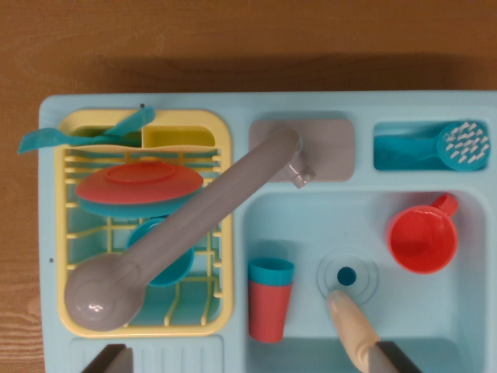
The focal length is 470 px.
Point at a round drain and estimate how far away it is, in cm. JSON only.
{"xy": [347, 270], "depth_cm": 45.6}
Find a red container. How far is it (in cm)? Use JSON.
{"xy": [268, 301], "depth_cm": 41.8}
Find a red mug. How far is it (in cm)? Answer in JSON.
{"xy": [422, 233], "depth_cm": 44.7}
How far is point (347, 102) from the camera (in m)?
0.39
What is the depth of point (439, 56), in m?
0.49
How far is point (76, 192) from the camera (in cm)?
36.3
